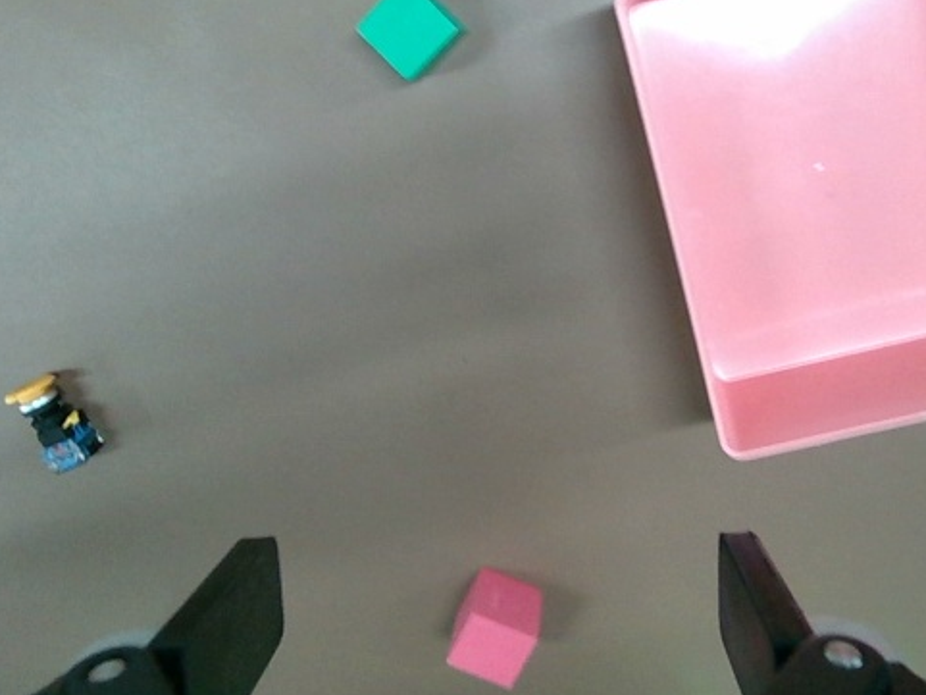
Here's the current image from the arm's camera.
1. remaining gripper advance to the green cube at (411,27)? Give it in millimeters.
350
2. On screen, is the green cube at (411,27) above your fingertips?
yes
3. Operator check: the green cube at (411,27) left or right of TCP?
left
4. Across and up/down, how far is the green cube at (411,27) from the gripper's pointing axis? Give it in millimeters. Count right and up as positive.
[-77, 182]
